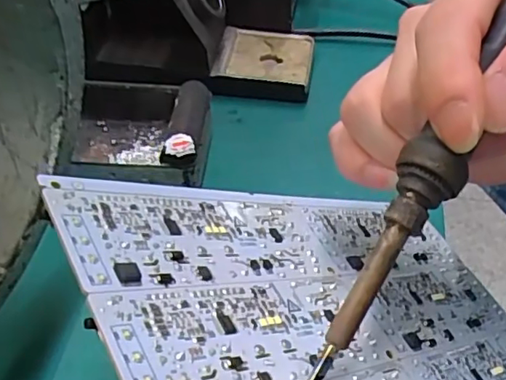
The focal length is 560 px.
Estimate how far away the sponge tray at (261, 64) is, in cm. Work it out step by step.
Edges: (211, 69), (310, 80)
True span ~ 7.5 cm
Apparent span = sqrt((310 - 211)**2 + (80 - 69)**2) = 100 px
Distance from the camera = focal length * true span / apparent span = 560 * 7.5 / 100 = 42.0 cm
